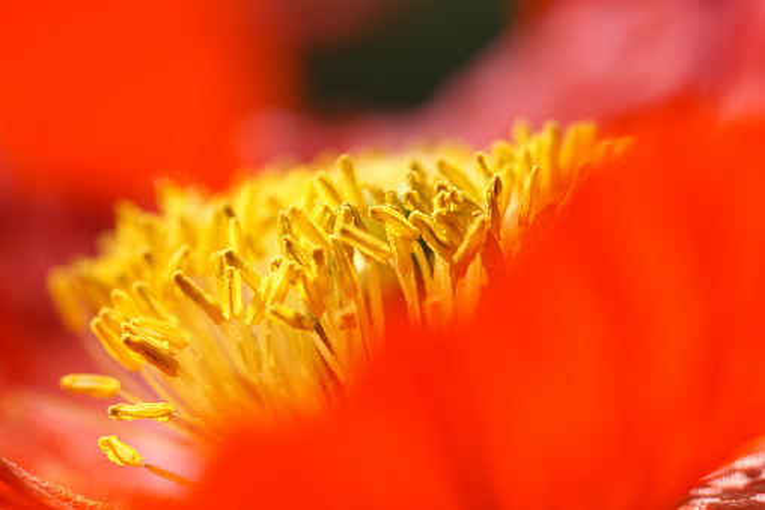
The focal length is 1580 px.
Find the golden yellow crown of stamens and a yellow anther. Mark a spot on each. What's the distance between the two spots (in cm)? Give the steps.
Golden yellow crown of stamens: pixel (303, 276), depth: about 6.0 cm
Yellow anther: pixel (470, 245), depth: about 5.8 cm
Gap in the image plane: about 0.6 cm
Depth gap = 6.0 - 5.8 = 0.2 cm
Total distance = sqrt(gap in the image plane^2 + depth gap^2) = sqrt(0.6^2 + 0.2^2) = 0.6 cm
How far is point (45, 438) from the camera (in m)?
0.075
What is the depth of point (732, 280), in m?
0.057
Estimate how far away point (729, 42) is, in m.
0.081
